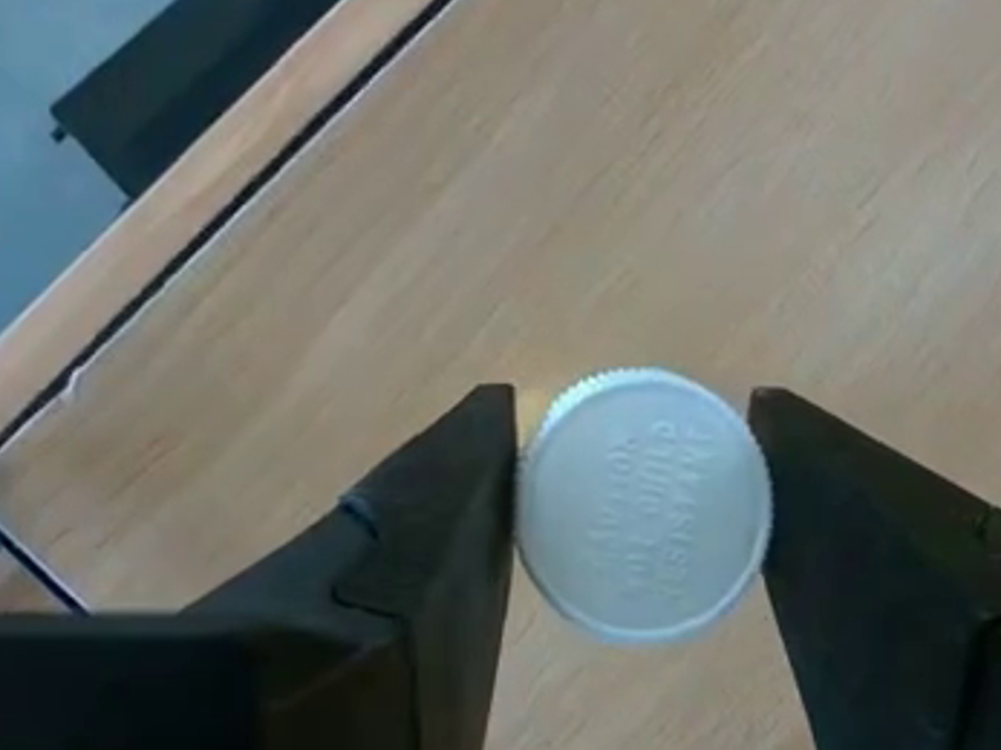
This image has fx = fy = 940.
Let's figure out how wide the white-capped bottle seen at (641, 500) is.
2.5 centimetres
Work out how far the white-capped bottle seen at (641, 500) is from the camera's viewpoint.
9.1 centimetres
